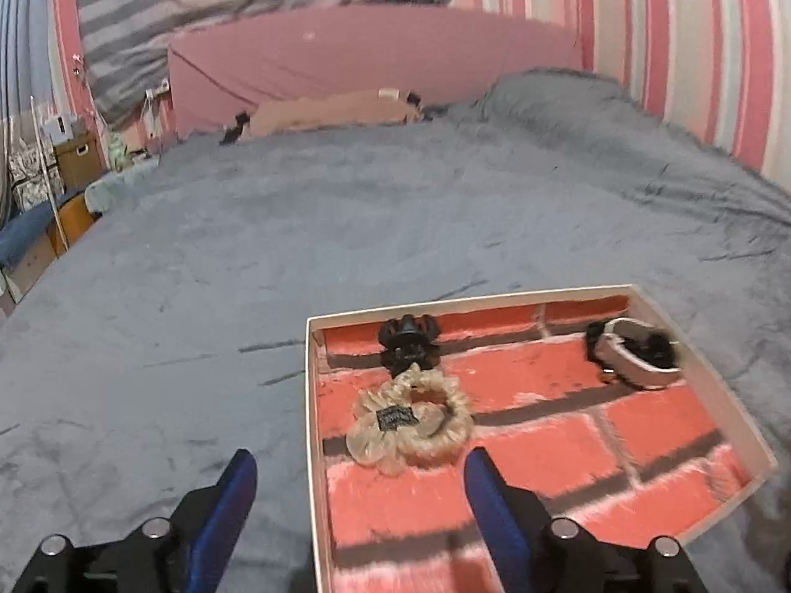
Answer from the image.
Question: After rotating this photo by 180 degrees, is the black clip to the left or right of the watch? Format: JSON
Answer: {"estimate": "right"}

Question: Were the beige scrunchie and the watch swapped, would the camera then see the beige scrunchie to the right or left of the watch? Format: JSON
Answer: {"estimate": "right"}

